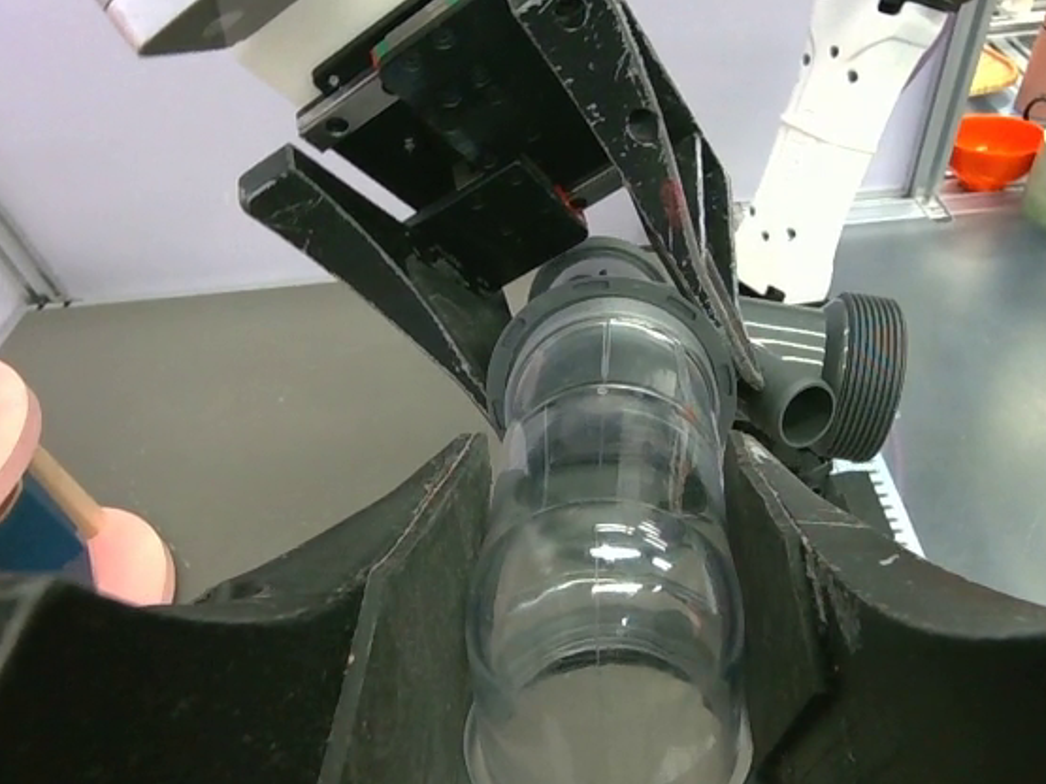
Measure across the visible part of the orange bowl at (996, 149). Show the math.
Physical size ≈ 8.4 cm
Opposite edges: (986, 191), (1004, 118)
Size in pixels = √((1004 − 986)² + (191 − 118)²) = 75 px
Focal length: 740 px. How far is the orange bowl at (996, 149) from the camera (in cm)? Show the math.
Depth = focal length × physical size / size in pixels = 740 × 8.4 / 75 = 82.9 cm
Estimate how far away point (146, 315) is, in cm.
77.4
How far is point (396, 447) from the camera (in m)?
0.63
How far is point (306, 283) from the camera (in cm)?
80.0
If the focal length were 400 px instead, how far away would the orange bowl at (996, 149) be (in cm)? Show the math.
Depth = focal length × physical size / size in pixels = 400 × 8.4 / 75 = 44.8 cm
